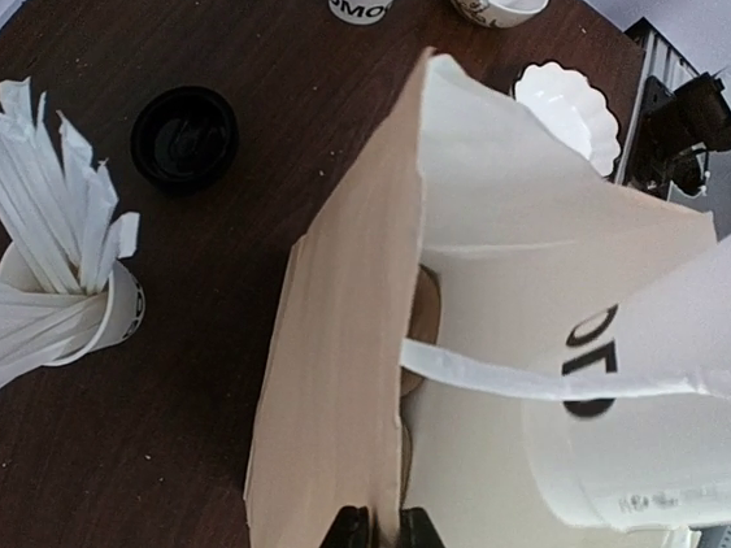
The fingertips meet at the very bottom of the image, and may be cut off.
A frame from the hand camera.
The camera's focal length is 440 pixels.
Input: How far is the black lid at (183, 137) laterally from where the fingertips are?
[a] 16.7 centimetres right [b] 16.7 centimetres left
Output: [b] 16.7 centimetres left
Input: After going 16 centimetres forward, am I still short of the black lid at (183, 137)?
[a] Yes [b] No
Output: [a] Yes
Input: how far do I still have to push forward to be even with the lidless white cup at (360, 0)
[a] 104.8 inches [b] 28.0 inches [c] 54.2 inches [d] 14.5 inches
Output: [d] 14.5 inches
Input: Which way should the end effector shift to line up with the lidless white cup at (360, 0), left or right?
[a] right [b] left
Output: [b] left
